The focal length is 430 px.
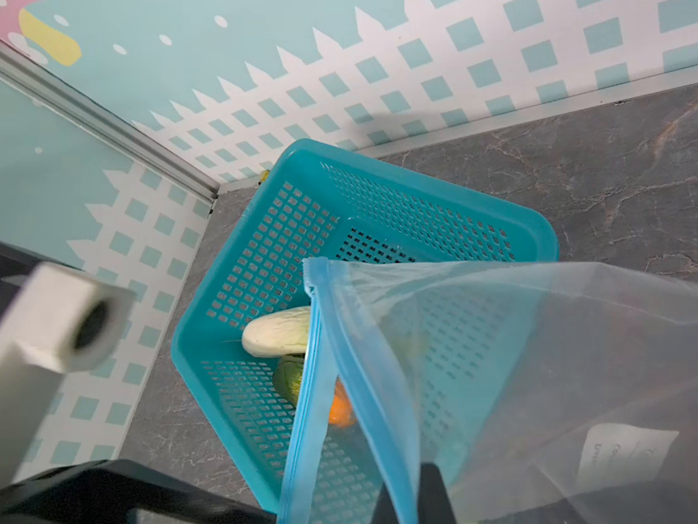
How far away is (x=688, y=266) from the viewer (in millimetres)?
279

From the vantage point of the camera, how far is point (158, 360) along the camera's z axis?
2.345 ft

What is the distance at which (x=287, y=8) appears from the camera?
0.455 meters

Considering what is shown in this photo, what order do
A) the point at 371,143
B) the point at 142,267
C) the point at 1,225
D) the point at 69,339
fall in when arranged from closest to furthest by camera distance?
the point at 69,339 → the point at 371,143 → the point at 1,225 → the point at 142,267

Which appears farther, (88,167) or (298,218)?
(88,167)

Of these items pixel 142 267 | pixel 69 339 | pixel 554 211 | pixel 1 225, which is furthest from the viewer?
pixel 142 267

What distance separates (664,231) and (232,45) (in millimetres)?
497

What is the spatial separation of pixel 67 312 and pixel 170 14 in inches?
18.37

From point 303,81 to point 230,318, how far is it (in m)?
0.284

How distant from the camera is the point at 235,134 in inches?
27.41

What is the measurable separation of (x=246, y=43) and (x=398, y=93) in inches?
7.36

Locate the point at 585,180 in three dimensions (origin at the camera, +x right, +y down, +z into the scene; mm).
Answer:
(218, -70, 358)

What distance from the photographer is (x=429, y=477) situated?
86 mm

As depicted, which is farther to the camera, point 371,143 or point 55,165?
point 55,165

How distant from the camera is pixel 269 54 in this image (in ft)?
1.716

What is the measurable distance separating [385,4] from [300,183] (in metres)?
0.199

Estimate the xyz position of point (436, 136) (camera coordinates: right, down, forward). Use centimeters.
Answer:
(11.3, -14.7, 51.6)

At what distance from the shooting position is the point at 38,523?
15.2 centimetres

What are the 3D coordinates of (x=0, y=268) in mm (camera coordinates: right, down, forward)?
(-116, 2, 165)

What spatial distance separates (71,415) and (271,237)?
45.4 cm

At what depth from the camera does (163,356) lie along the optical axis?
71.2 cm

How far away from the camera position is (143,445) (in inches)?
25.67

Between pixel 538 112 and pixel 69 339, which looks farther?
pixel 538 112
